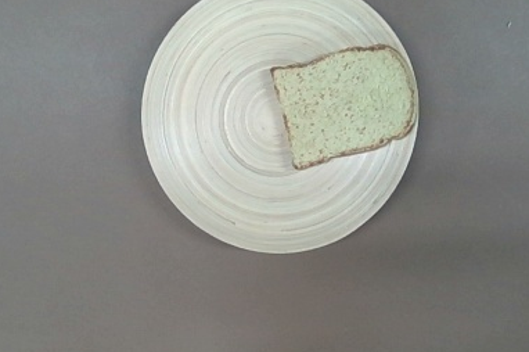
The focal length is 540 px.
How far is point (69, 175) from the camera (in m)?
0.651
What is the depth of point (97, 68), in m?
0.629
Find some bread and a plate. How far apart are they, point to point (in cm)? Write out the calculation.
Bread: at (348, 101), depth: about 57.5 cm
Plate: at (215, 140), depth: about 62.1 cm
Offset in the image plane: about 14.9 cm
Depth offset = 62.1 - 57.5 = 4.6 cm
Distance = sqrt(offset in the image plane^2 + depth offset^2) = sqrt(14.9^2 + 4.6^2) = 15.6 cm
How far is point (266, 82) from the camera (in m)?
0.610
